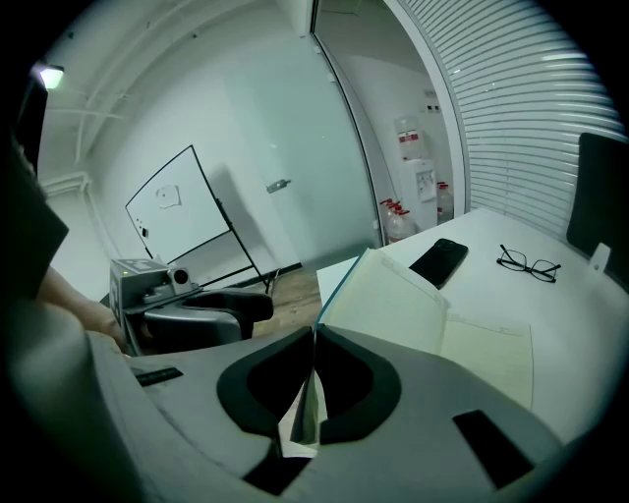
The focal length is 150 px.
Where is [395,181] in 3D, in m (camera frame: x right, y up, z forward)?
(0.897, 0.760, 1.444)

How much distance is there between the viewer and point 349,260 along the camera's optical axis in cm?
36.3

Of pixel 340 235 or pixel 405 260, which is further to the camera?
pixel 340 235

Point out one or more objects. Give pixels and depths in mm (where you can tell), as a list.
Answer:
- phone (439,262): 234 mm
- table (580,339)
- notebook (413,306)

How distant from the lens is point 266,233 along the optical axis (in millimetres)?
1617

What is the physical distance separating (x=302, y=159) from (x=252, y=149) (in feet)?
1.42

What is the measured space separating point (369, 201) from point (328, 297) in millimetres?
1260

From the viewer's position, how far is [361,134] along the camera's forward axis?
103.9 cm

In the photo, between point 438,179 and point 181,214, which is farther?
point 438,179

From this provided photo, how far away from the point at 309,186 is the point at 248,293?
1232 millimetres

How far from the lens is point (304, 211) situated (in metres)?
1.31

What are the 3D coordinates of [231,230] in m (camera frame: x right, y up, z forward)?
(-0.776, 0.180, 1.276)

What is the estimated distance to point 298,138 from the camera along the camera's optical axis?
3.383 feet

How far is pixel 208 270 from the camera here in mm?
1601

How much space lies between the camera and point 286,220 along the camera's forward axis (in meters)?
1.34

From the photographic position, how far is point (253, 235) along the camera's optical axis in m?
1.61

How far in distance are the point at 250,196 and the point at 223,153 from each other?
529 millimetres

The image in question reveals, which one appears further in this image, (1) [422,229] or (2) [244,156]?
(1) [422,229]
